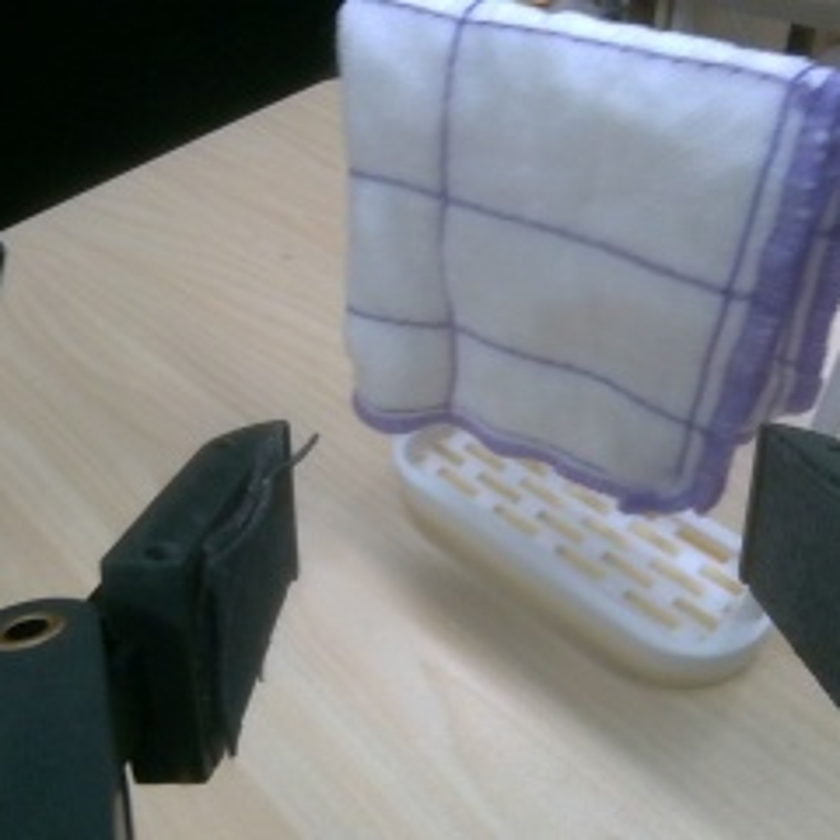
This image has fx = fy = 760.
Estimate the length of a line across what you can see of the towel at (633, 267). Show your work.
Real span ≈ 13.2 cm
Edge pixels: (352, 214), (833, 306)
Span in the image = √((833 − 352)² + (306 − 214)²) = 490 px
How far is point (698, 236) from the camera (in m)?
0.169
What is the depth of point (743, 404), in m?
0.189
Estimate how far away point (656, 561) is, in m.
0.290
